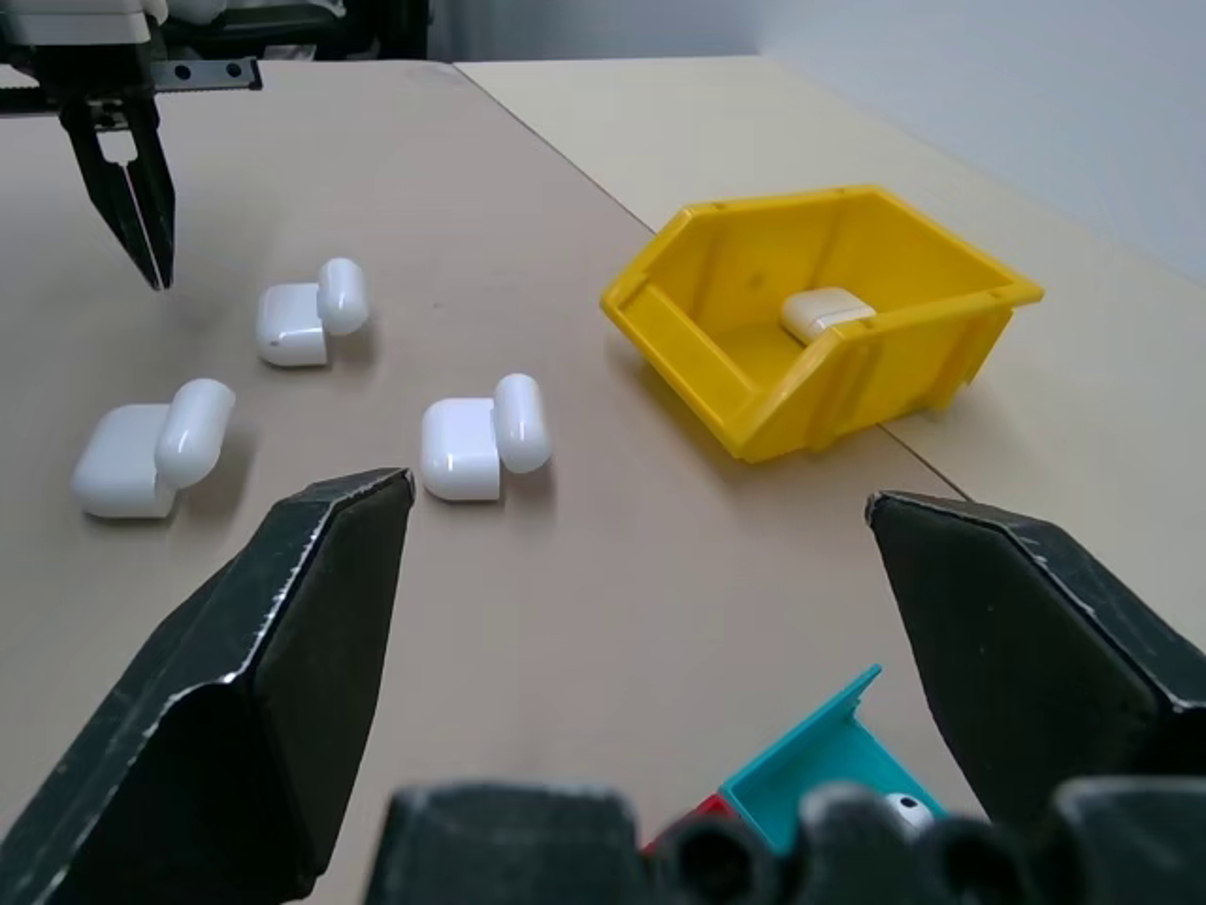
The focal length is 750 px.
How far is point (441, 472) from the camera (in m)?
0.278
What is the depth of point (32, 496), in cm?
25.6
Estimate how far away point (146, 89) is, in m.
0.290
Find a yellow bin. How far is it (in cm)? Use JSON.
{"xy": [830, 359], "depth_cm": 28.3}
